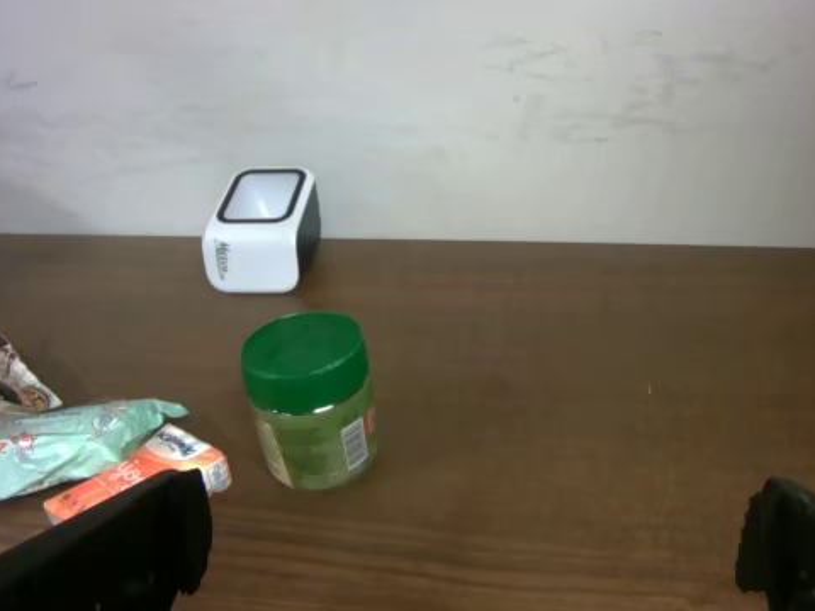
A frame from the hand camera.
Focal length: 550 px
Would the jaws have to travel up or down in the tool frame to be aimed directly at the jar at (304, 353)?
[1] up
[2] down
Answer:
[2] down
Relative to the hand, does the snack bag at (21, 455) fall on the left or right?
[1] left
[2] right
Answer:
[1] left
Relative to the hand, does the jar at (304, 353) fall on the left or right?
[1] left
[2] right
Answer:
[1] left
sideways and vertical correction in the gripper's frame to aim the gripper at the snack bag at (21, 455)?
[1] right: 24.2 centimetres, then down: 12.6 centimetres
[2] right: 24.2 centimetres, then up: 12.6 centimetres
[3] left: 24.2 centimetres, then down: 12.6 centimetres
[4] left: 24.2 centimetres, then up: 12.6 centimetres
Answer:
[3] left: 24.2 centimetres, then down: 12.6 centimetres
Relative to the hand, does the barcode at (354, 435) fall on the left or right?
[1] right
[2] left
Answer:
[2] left
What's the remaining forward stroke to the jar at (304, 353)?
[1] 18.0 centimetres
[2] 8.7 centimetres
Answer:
[1] 18.0 centimetres
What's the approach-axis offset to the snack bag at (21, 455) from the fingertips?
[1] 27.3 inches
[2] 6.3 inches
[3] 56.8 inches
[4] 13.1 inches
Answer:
[2] 6.3 inches
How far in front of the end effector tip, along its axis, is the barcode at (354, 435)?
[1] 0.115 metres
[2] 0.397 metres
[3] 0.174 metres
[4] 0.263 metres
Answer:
[3] 0.174 metres
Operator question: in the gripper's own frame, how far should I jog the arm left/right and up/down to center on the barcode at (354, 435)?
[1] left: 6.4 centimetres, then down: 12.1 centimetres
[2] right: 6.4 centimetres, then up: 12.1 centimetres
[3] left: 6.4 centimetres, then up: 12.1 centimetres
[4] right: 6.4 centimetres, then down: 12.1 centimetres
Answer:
[1] left: 6.4 centimetres, then down: 12.1 centimetres
